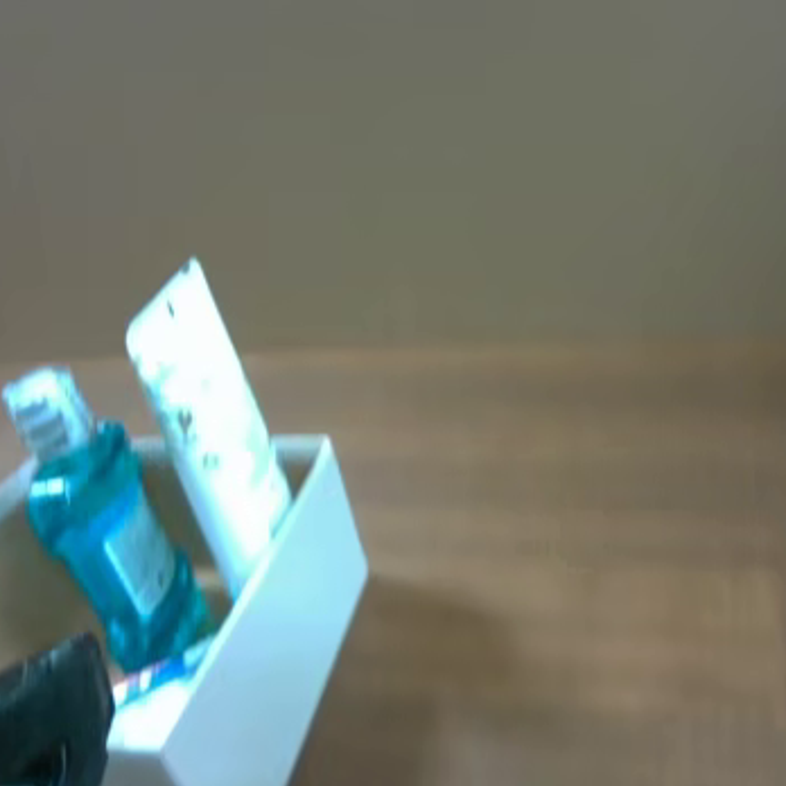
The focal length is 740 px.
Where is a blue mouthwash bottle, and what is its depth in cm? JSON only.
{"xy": [91, 518], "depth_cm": 34.5}
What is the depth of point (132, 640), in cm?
37.8
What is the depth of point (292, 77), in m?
0.59
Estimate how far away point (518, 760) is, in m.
0.34
